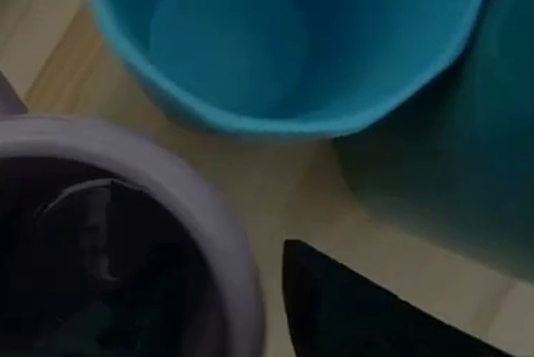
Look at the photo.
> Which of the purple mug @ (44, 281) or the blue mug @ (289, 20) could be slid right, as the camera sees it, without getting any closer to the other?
The blue mug
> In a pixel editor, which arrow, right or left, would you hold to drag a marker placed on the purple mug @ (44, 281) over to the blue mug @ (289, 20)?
Right
